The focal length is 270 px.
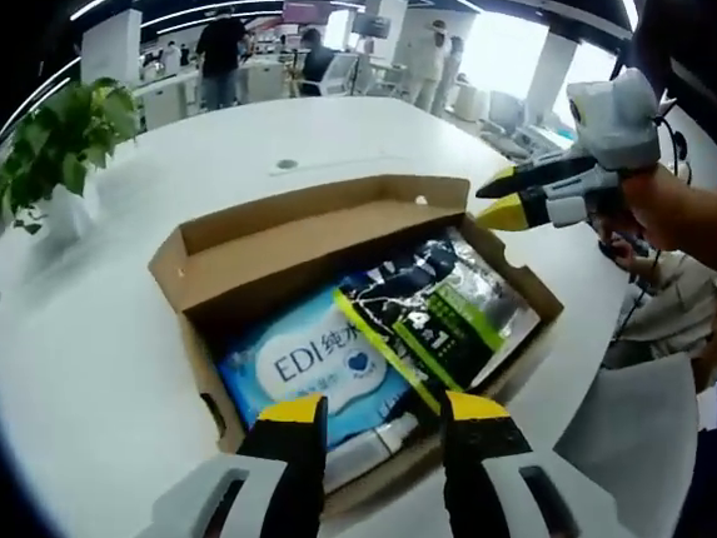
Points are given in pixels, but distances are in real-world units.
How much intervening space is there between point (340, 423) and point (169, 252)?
7.90 inches

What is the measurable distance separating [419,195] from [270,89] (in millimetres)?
2931

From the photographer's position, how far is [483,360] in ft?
0.59

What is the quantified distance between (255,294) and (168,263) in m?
0.08

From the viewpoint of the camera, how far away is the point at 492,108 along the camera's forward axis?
6.867ft

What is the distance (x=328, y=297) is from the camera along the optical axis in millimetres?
215

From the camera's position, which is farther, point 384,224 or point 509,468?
point 384,224

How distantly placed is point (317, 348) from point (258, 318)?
2.12 inches

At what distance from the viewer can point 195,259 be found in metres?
0.25

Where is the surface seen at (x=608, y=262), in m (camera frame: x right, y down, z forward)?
(0.619, -0.026, 0.437)

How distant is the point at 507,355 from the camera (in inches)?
7.37

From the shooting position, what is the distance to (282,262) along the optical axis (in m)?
0.20

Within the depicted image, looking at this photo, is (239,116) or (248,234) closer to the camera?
(248,234)

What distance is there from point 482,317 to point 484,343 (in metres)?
0.03

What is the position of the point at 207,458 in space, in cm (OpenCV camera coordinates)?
(-13.6, 15.8, 15.4)

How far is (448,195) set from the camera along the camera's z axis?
0.30 metres

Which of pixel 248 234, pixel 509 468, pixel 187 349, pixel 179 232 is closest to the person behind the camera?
pixel 509 468

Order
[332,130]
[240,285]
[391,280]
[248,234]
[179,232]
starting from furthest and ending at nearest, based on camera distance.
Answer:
[332,130] → [248,234] → [179,232] → [391,280] → [240,285]

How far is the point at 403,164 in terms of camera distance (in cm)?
53.1

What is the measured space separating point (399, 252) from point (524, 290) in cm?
13.6

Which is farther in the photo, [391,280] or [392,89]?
[392,89]

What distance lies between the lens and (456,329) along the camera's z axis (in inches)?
7.58

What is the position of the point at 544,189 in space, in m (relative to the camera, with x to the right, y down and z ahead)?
(0.141, -0.064, 0.160)
